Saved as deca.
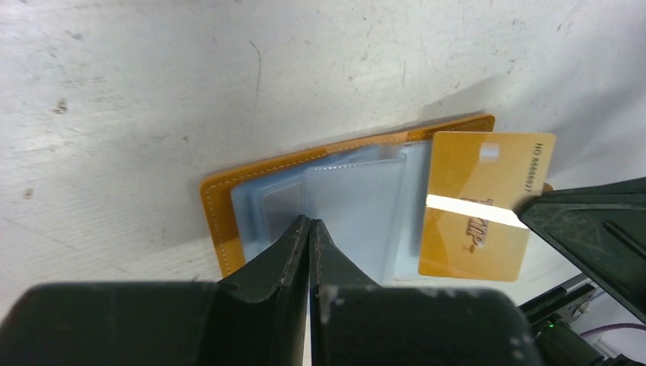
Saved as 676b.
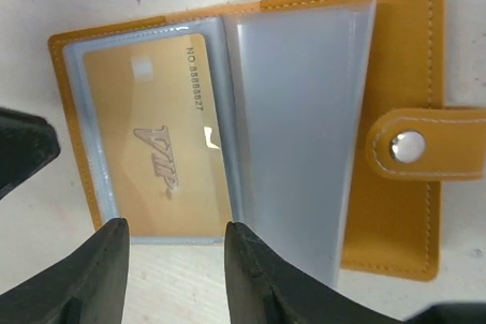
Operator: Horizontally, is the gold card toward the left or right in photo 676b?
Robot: Left
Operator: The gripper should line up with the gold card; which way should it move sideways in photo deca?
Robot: Right
